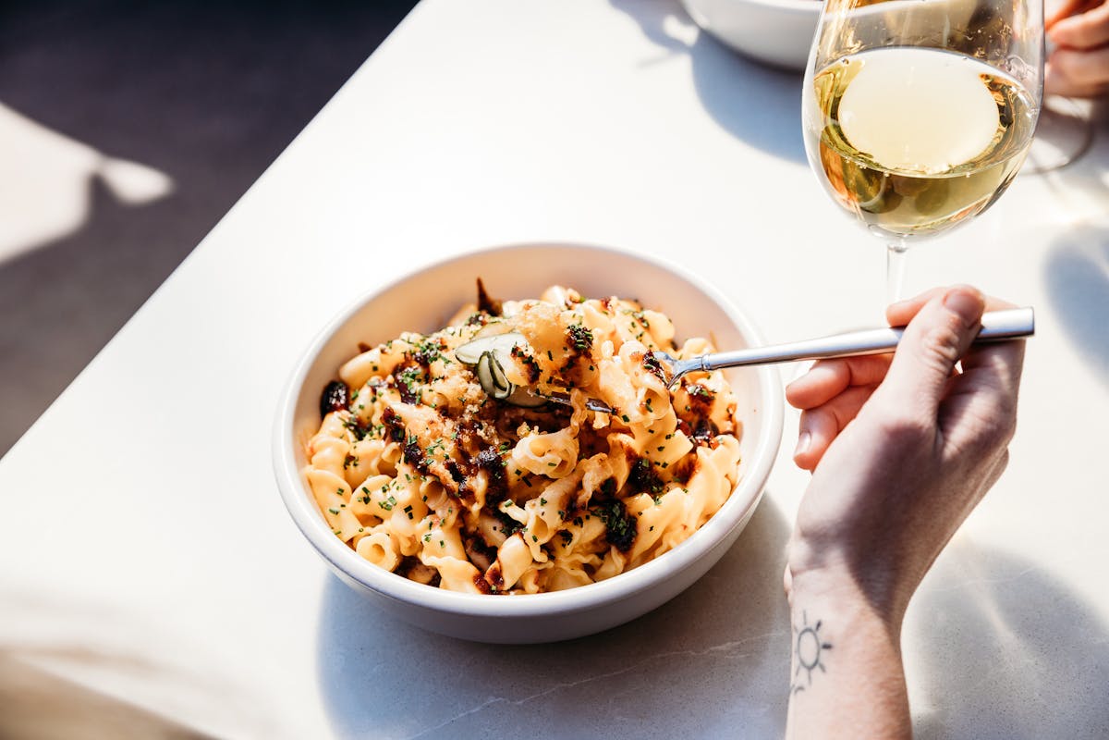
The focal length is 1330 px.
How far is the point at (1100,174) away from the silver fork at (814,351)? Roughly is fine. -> around 27 centimeters
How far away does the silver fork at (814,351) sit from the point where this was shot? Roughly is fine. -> around 46 centimeters
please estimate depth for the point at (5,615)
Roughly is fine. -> around 52 centimeters
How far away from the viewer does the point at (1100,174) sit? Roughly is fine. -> around 65 centimeters
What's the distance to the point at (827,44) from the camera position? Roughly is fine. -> around 51 centimeters
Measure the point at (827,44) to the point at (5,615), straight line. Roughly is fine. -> around 39 centimeters
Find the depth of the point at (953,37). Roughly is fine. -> around 51 centimeters
